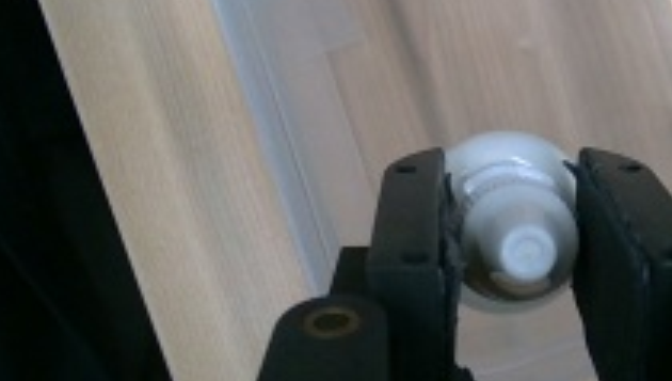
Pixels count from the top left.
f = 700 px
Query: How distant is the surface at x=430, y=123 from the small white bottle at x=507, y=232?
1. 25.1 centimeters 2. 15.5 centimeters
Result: 2. 15.5 centimeters
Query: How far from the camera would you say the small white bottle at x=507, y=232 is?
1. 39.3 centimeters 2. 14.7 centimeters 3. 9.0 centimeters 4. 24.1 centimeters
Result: 3. 9.0 centimeters
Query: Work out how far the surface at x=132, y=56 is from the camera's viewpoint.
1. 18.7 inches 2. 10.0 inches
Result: 2. 10.0 inches
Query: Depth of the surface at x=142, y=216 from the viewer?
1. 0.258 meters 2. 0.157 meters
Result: 1. 0.258 meters
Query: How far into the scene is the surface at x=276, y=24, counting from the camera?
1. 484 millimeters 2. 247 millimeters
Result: 2. 247 millimeters
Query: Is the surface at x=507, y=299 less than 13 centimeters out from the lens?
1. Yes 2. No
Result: 1. Yes
